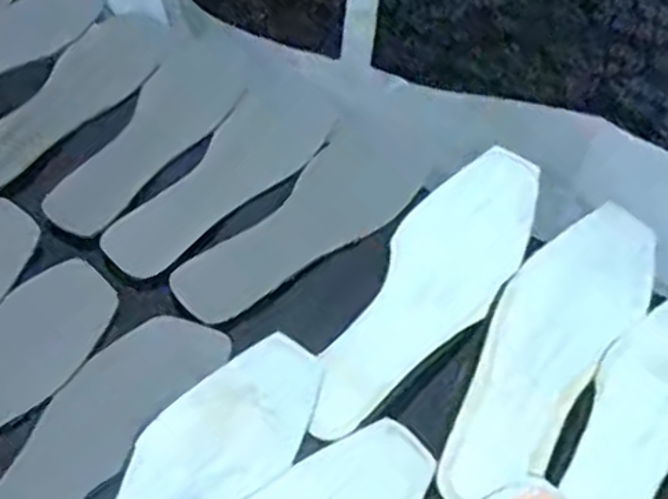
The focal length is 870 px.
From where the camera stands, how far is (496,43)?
2.606 ft

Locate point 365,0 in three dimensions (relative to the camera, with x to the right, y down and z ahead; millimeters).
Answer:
(25, -227, 834)

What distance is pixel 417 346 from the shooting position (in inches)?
23.53

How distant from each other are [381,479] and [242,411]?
0.309 ft

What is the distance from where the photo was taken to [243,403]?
0.54 metres

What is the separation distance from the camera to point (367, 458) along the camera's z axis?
53.6 cm

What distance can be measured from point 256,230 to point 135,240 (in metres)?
0.10

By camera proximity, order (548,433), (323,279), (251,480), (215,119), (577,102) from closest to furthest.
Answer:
(251,480), (548,433), (323,279), (215,119), (577,102)

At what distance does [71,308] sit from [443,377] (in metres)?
0.27

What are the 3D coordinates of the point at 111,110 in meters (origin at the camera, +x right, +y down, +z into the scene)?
(-0.192, -0.119, 0.739)

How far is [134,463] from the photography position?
50.4 centimetres

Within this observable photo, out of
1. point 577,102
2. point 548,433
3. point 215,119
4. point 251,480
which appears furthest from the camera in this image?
point 577,102

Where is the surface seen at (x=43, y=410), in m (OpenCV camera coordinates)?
(-0.188, 0.104, 0.538)

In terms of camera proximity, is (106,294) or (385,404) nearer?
(385,404)

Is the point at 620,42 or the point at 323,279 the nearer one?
the point at 323,279

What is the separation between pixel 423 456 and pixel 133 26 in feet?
1.63

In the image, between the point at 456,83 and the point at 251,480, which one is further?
the point at 456,83

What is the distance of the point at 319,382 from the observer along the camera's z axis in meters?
0.56

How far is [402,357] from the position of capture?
1.940 ft

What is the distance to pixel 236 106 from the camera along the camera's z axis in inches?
28.87

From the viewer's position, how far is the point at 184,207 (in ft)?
2.25

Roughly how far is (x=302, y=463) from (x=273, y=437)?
0.078 feet

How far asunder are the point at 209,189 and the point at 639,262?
322 mm
